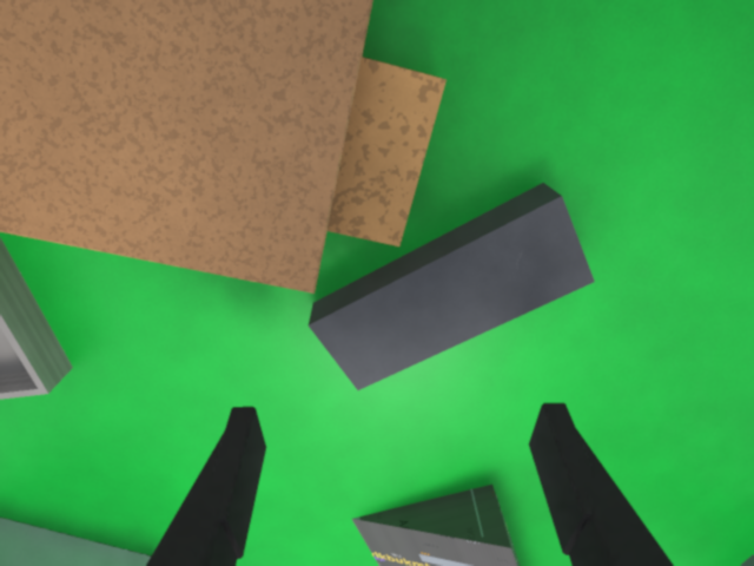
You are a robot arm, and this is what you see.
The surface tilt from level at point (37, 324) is 90°.
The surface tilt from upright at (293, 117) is 79°.
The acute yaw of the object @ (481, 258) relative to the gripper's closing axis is 29°.
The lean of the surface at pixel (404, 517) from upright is 0°.
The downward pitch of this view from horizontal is 63°.
